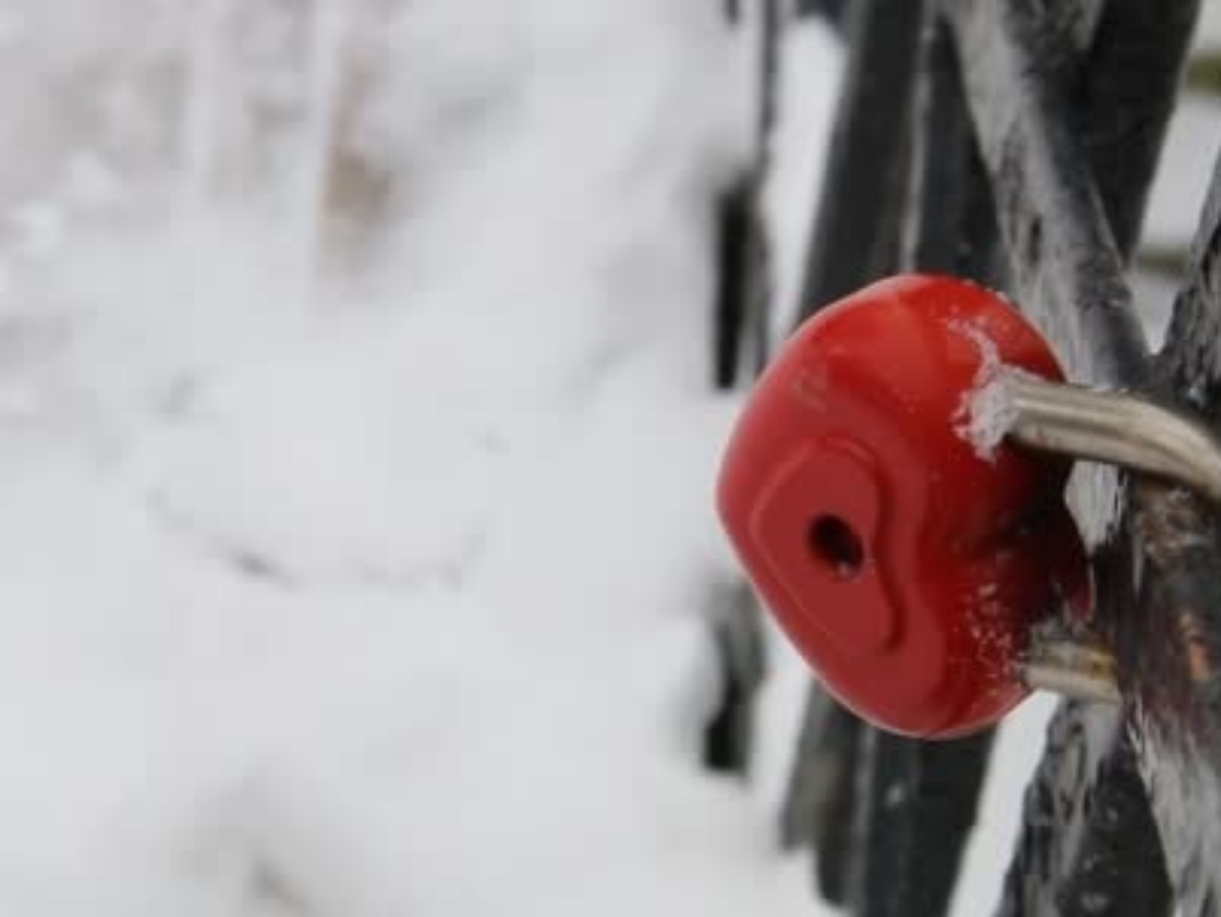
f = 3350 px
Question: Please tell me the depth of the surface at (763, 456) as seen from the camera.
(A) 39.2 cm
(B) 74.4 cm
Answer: (A) 39.2 cm

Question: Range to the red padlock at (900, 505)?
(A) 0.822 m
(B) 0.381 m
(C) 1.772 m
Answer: (B) 0.381 m

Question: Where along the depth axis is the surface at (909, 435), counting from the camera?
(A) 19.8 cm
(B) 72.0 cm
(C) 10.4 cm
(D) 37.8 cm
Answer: (D) 37.8 cm

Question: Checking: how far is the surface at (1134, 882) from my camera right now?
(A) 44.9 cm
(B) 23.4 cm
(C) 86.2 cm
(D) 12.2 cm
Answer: (A) 44.9 cm

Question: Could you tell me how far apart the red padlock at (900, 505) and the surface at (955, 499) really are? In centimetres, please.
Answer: 0.7 cm

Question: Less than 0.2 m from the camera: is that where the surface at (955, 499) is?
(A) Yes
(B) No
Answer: (B) No

